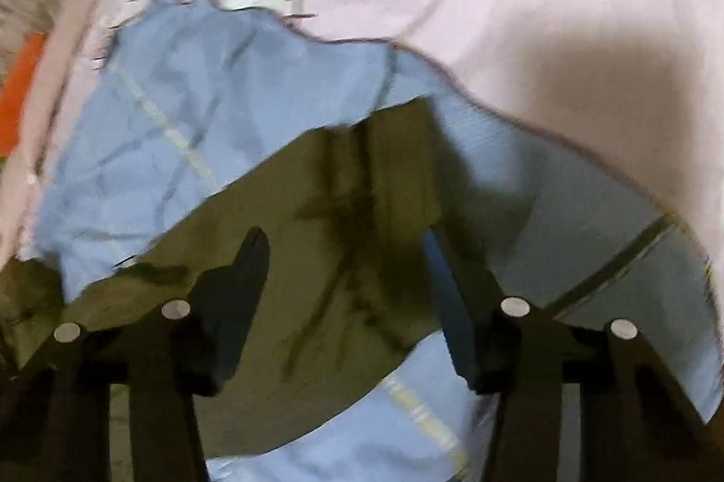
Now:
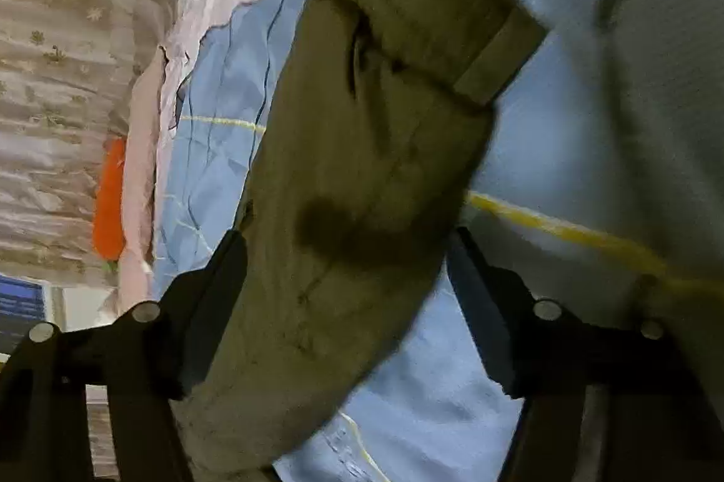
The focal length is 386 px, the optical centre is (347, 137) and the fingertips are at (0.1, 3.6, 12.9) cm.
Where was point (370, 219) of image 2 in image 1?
[305, 339]
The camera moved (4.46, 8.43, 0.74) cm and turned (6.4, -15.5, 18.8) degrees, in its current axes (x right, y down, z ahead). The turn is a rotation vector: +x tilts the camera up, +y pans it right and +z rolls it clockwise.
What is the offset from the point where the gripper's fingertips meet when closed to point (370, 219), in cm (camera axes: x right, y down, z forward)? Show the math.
Match in image 1: (305, 339)
Lens distortion: too large to triangulate
Depth ≈ 13.7 cm
Right of the camera = (x - centre x) · depth / focal length = (370 - 347) · 13.7 / 386 = 0.8 cm
Down from the camera = (y - centre y) · depth / focal length = (219 - 137) · 13.7 / 386 = 2.9 cm
From the fingertips = (right, down, depth) - fingertips = (0.8, 2.9, 13.7) - (0.1, 3.6, 12.9) = (0.7, -0.7, 0.8) cm
Between the fingers? maybe
